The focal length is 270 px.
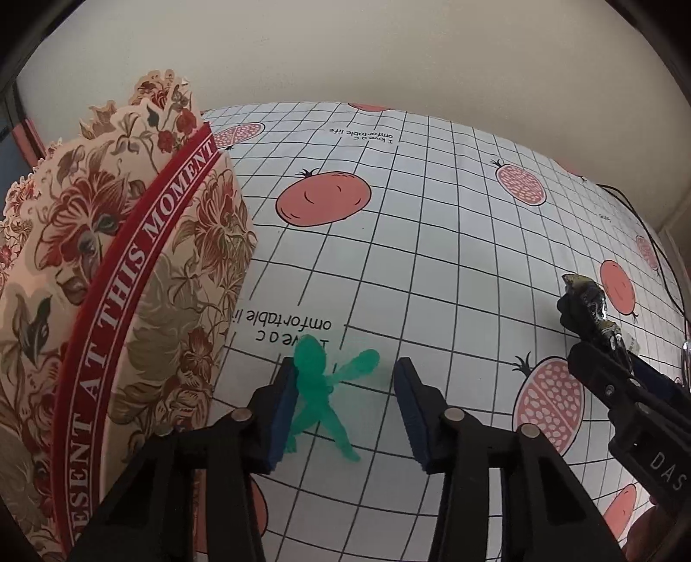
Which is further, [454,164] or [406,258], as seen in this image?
[454,164]

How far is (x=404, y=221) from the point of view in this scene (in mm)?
176

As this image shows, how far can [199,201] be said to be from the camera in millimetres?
92

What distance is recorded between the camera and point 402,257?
161 mm

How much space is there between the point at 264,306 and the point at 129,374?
9.0cm

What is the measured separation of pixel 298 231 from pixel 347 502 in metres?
0.16

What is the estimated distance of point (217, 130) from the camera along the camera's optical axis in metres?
0.27

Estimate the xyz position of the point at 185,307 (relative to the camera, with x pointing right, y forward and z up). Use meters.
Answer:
(-0.062, 0.090, -0.004)

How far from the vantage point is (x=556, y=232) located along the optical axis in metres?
0.18

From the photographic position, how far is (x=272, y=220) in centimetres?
17.7

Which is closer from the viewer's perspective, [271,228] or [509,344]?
[509,344]

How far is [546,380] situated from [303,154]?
262 mm

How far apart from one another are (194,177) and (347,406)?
0.405 ft

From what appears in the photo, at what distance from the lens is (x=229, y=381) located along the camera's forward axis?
0.12m

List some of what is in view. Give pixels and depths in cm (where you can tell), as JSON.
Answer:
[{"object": "small translucent green figurine", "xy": [321, 391], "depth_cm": 12.3}, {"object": "red band", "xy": [112, 311]}]

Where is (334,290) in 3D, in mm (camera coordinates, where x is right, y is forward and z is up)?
(-5, 150, 4)

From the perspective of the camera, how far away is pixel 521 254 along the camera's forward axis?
16.3 centimetres

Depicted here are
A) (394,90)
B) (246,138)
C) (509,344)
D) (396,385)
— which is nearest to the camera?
(396,385)
